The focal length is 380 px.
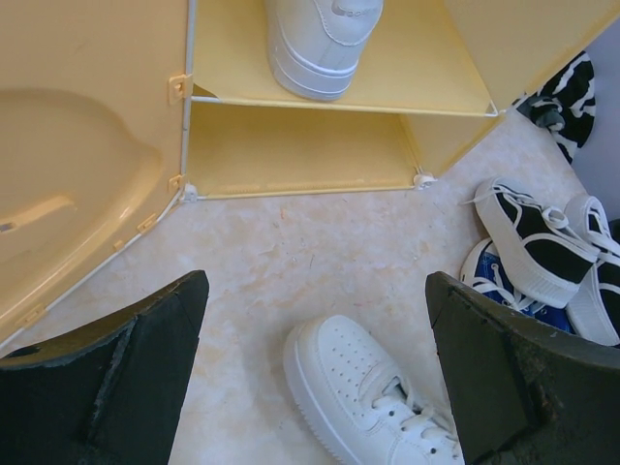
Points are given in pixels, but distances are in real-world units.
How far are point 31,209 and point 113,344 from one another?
0.218m

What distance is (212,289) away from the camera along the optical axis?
39.5 centimetres

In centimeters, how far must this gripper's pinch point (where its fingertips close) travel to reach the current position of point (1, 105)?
16.8

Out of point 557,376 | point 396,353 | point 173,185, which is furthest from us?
point 396,353

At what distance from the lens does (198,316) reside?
140 millimetres

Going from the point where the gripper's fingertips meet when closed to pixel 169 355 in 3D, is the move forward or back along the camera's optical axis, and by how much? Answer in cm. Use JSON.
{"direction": "back", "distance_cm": 3.7}

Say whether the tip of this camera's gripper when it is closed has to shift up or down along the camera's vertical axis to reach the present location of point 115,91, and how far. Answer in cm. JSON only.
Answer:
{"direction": "up", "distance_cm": 10.3}

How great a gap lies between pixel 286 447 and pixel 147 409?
0.300m

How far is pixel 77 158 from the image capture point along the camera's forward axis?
24.3cm

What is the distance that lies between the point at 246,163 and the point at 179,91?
206mm

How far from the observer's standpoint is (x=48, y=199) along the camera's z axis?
0.823ft

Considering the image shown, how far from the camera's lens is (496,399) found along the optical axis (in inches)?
3.58

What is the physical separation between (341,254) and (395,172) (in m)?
0.167

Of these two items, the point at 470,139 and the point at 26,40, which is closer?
the point at 26,40

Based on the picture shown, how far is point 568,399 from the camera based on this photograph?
6.5 centimetres

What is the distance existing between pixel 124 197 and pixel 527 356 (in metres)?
0.335

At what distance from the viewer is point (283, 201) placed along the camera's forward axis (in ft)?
1.549

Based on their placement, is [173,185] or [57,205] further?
[173,185]

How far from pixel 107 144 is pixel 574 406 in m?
0.281

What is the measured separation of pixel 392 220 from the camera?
0.519 m

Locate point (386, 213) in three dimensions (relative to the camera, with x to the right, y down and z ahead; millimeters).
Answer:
(97, -27, 520)

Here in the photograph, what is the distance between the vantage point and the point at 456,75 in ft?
1.434

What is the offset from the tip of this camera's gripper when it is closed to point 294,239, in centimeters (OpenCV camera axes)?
(-2.5, -1.1, 30.5)

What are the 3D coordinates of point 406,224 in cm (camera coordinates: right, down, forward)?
(12.6, -1.2, 52.4)

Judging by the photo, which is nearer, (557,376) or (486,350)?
(557,376)

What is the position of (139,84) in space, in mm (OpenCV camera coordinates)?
(-109, -93, 234)

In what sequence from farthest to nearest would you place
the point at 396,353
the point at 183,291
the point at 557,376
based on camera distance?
the point at 396,353
the point at 183,291
the point at 557,376
